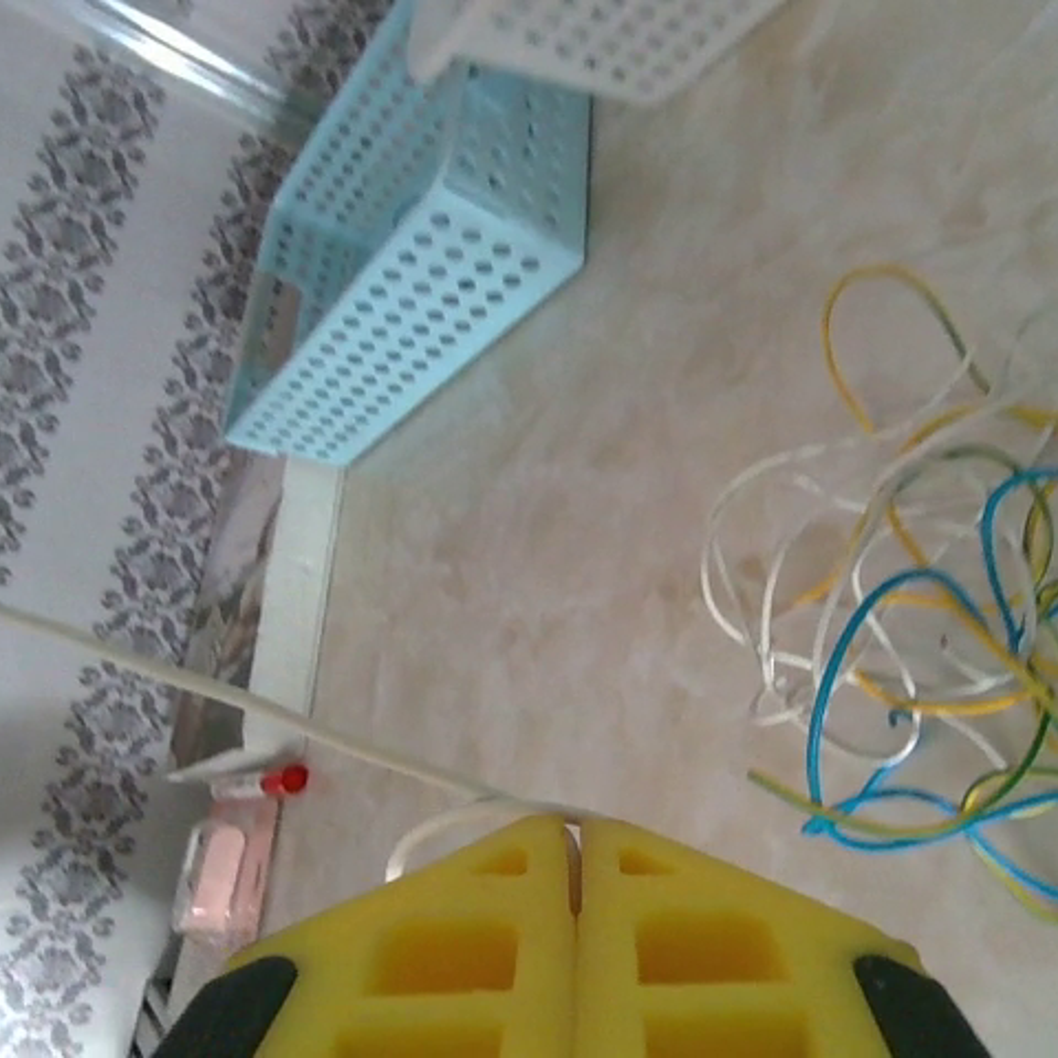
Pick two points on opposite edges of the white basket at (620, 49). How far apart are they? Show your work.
Real size ~ 12.4 cm
Edges: (408, 51), (721, 51)
Size in pixels = 721 - 408 = 313 px
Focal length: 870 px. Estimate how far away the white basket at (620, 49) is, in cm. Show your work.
Distance = focal length * real size / size in pixels = 870 * 12.4 / 313 = 34.5 cm
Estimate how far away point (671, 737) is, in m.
0.275
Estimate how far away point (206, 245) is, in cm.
73.6
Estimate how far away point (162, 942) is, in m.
0.661
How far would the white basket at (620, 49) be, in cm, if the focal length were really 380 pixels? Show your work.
Distance = focal length * real size / size in pixels = 380 * 12.4 / 313 = 15.1 cm
